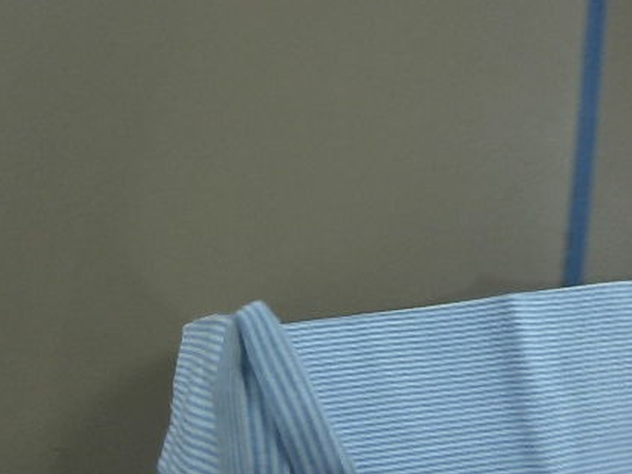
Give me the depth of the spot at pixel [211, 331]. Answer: 22.7 cm
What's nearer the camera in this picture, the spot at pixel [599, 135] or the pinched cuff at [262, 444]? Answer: the pinched cuff at [262, 444]
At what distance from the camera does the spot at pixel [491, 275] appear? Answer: 32.2 cm
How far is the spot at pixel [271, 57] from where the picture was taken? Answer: 33.8 cm
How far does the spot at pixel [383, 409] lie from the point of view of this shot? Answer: 29.7 cm
